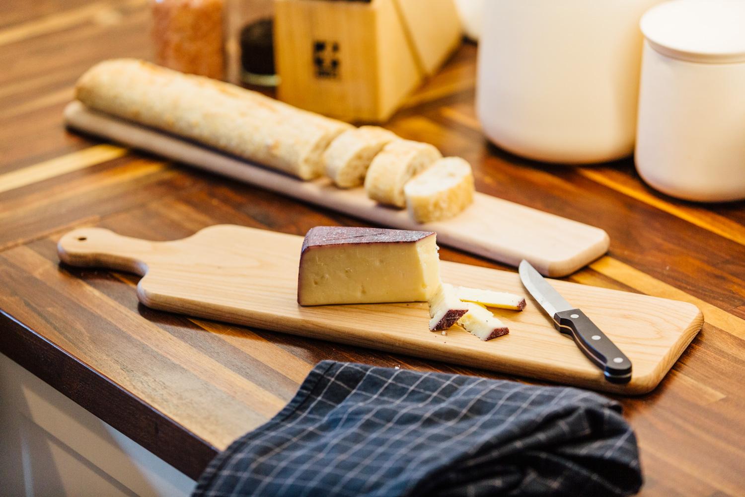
Q1. What's the 3D distance the cheese slice with rind at (367, 265) to the paring knife at (576, 327)?
A1. approximately 161 mm

Q2. please estimate depth for point (384, 384)
A2. approximately 863 mm

Q3. Camera-to-cheese slice with rind at (367, 265) range?
A3. approximately 944 mm

Q4. Work out whether the wooden cutting board at (398, 328) or point (4, 136) is the more distant one.
A4. point (4, 136)

Q5. How far is point (329, 26) beyond the board handle at (105, 250) as seen from the camera?
A5. approximately 241 mm

Q6. Can you tell how far the paring knife is from the camera?
A6. approximately 907 mm

Q7. distance from camera to point (208, 26)?
A7. approximately 1356 mm

